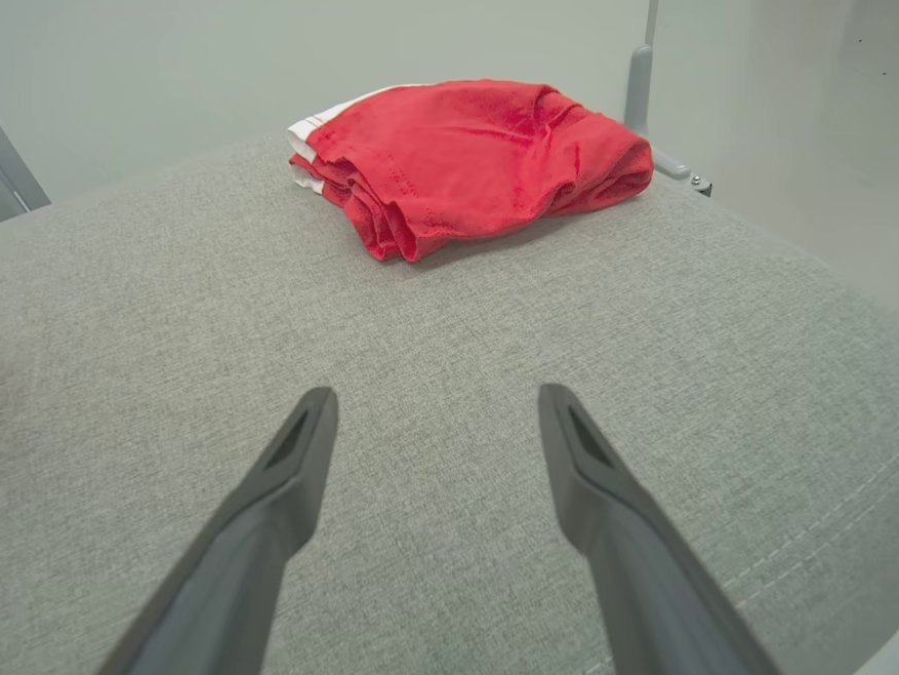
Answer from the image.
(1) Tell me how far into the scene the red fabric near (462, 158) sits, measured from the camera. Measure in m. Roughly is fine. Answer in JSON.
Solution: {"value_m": 0.26}
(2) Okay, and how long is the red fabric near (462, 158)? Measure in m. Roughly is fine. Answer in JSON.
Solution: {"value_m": 0.17}
